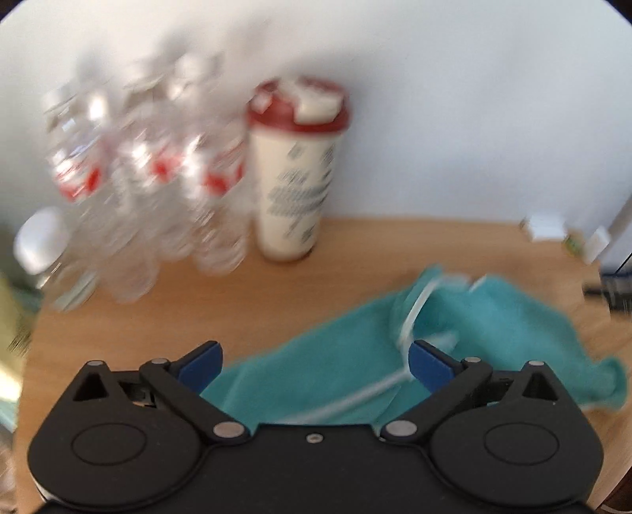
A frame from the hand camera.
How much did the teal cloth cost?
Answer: The photo can't tell us what the teal cloth cost.
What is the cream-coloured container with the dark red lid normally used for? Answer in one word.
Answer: Drinking
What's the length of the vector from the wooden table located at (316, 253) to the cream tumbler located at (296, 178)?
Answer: 14.6 centimetres
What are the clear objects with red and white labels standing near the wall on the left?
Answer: Plastic bottles
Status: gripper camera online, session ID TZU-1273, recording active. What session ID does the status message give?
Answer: The session ID is TZU-1273.
